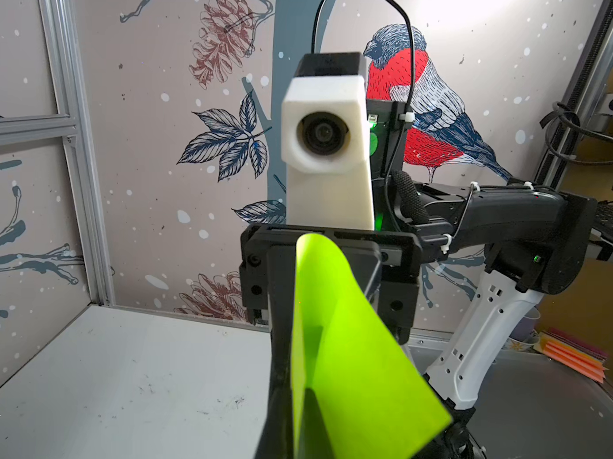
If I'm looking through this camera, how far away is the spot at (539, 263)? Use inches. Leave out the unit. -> 15.1
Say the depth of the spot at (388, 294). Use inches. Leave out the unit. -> 6.4
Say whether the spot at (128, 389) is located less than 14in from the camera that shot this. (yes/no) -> no
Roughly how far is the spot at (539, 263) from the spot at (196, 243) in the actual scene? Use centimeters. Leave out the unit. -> 67.6
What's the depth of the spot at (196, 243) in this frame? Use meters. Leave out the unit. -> 0.743
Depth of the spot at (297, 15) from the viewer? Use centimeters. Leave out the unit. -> 56.4
